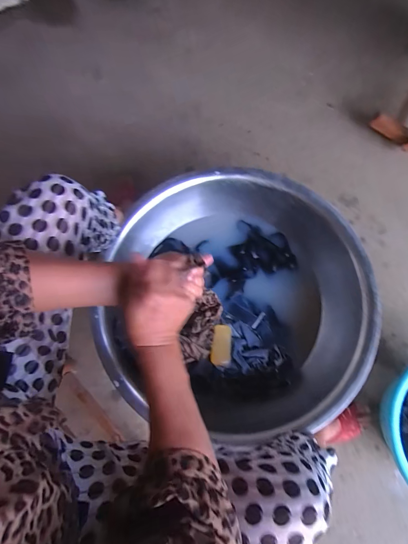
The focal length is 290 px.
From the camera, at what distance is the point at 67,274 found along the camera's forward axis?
1.216 ft

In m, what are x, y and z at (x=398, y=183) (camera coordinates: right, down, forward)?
(0.650, -0.294, 0.978)

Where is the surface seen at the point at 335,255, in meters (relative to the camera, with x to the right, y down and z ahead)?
(0.343, -0.041, 0.759)

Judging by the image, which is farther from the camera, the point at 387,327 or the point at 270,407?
the point at 387,327

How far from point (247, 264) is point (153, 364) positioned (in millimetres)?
532

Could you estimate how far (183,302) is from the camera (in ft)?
1.187

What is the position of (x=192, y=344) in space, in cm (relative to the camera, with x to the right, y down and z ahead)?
(-2.6, 16.8, 67.1)

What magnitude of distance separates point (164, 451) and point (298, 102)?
115.6cm

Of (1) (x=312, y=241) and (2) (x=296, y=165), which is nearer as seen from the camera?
(1) (x=312, y=241)

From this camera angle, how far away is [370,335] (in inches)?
25.40

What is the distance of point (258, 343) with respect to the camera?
75.6 centimetres

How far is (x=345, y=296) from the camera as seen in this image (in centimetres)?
74.0

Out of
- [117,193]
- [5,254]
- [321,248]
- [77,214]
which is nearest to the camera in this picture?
[5,254]

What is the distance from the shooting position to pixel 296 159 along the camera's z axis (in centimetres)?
104.9

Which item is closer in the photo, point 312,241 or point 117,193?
point 312,241

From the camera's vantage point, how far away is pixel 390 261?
35.89 inches

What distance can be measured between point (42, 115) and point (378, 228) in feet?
4.319

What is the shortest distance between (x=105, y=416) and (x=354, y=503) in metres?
0.671

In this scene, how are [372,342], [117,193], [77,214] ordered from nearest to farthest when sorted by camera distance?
[77,214] < [372,342] < [117,193]

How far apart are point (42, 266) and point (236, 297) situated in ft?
1.759

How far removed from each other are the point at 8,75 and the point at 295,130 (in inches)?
44.87

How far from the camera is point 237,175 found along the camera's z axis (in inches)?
29.72

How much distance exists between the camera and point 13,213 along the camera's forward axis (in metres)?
0.408
